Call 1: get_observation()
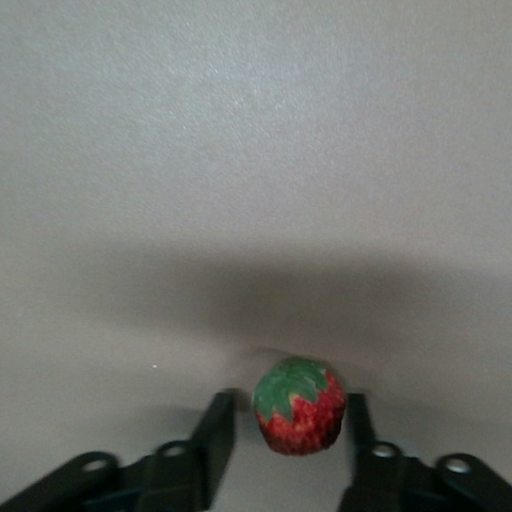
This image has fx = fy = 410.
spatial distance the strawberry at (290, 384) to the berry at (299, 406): 0.8 cm
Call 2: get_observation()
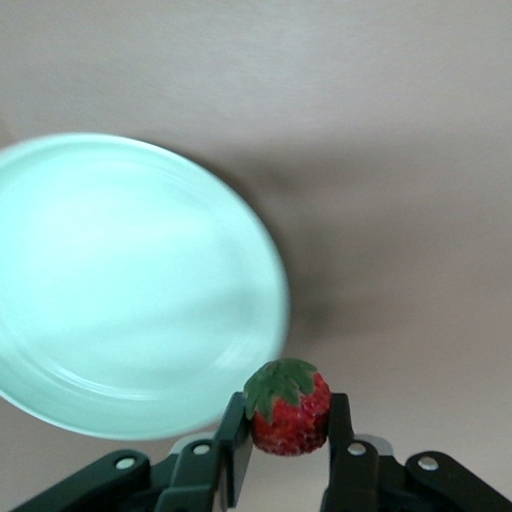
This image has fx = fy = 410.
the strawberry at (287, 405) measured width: 2.8 cm
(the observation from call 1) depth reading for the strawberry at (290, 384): 13.6 cm
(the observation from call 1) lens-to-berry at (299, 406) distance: 13.2 cm
